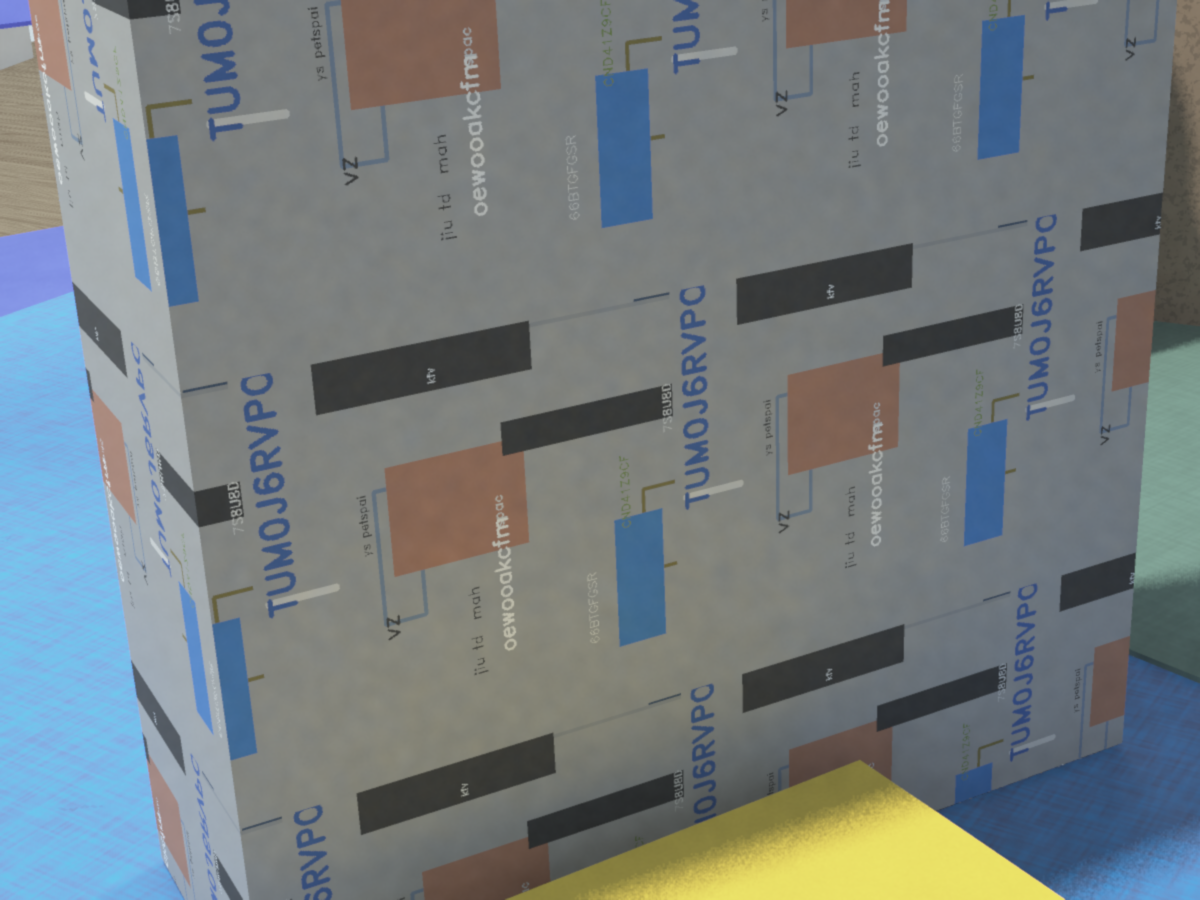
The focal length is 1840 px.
**Depth estimate for pixel (1128,470), please.**
Seen from the camera, pixel (1128,470) lies at a depth of 13.0 in.

**depth of pixel (512,779)**
The camera sees pixel (512,779) at a depth of 11.2 in.

**How far are pixel (818,497) and pixel (1128,470) from each other?**
Going straight from pixel (818,497) to pixel (1128,470) covers 2.7 in.

**Which object, pixel (818,497) or pixel (1177,141), has more distance to the camera?**
As for pixel (818,497) and pixel (1177,141), the farther away is pixel (1177,141).

